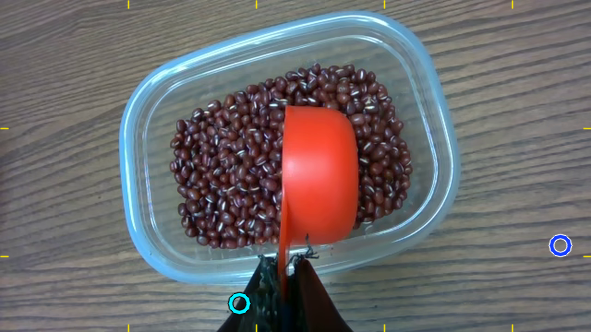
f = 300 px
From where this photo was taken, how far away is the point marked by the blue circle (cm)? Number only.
17.4
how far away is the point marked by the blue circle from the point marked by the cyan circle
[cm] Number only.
20.2
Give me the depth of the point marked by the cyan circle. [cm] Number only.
6.5
